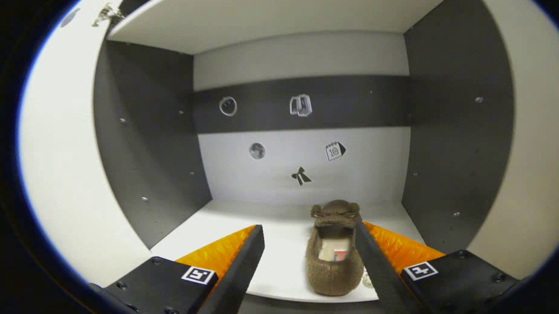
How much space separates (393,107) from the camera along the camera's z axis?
338 mm

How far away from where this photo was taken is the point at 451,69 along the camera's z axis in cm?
14.9

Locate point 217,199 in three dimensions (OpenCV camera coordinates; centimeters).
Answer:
(-18.3, 14.2, 53.4)

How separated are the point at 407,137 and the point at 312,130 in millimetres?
212

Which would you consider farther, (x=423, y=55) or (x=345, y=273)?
(x=423, y=55)

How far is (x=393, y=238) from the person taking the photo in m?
0.10

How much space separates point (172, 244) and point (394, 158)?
52.5 cm

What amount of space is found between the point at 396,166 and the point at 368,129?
0.12 meters

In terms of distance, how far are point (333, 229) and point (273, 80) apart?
0.35 m

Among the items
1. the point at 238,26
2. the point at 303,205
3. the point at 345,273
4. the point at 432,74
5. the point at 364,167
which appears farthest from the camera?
the point at 303,205

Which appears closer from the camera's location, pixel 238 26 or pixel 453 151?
pixel 453 151

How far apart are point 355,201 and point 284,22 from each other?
470mm

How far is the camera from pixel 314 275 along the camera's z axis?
0.20 metres

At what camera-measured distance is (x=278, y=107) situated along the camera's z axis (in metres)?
0.41

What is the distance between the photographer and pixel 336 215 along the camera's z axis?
29.5 centimetres

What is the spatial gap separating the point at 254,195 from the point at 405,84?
1.534 ft

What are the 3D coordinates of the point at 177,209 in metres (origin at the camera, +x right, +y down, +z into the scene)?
(-0.240, 0.142, 0.392)

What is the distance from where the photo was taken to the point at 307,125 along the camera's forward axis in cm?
40.2

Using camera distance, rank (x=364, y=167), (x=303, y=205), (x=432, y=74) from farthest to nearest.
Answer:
1. (x=303, y=205)
2. (x=364, y=167)
3. (x=432, y=74)

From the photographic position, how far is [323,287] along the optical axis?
0.19 m

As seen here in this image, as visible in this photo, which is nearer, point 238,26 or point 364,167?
point 238,26

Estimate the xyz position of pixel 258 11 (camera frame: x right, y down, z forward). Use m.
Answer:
(-0.045, -0.264, 0.227)

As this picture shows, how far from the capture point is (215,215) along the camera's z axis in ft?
1.47
